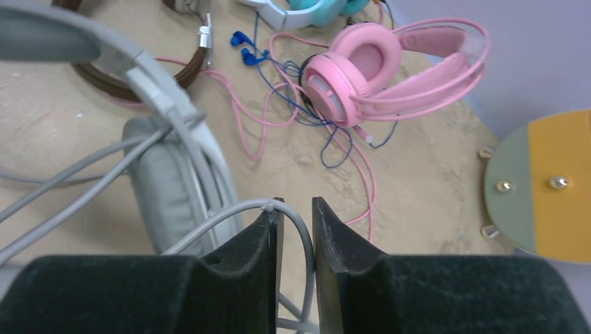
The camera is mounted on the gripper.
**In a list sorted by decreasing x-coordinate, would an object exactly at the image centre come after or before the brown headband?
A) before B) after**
A

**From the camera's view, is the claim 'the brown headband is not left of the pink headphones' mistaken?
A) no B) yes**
B

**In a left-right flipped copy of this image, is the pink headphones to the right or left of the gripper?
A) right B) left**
B

